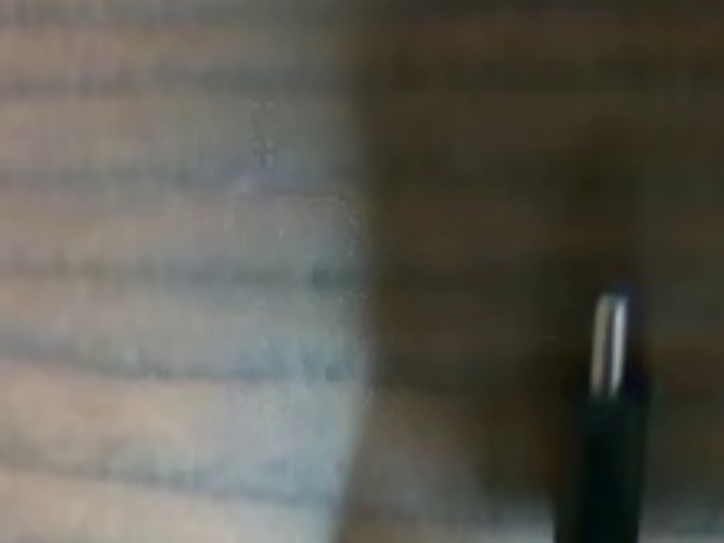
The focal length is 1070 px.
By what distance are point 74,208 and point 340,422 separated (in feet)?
0.090

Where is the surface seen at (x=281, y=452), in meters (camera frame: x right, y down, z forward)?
(-0.006, 0.016, 0.095)

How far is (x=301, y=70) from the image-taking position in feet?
0.278

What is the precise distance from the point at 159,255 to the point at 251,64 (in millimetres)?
18

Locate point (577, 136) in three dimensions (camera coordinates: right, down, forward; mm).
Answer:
(16, -10, 79)

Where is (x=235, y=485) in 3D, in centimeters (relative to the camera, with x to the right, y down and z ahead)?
(-1.1, 1.9, 9.8)

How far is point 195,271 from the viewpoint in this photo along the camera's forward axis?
0.304 feet

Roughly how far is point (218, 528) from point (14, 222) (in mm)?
31

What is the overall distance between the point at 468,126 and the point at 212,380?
0.104 ft

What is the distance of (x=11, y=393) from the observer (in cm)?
10.2

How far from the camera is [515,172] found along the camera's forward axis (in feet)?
0.267

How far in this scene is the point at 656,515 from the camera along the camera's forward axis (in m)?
0.086

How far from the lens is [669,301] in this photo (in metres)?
0.080

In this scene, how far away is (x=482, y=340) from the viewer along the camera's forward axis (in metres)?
0.086

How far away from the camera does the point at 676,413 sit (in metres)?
0.083

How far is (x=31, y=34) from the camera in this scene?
0.299 feet

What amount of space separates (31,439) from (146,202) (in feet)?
0.086
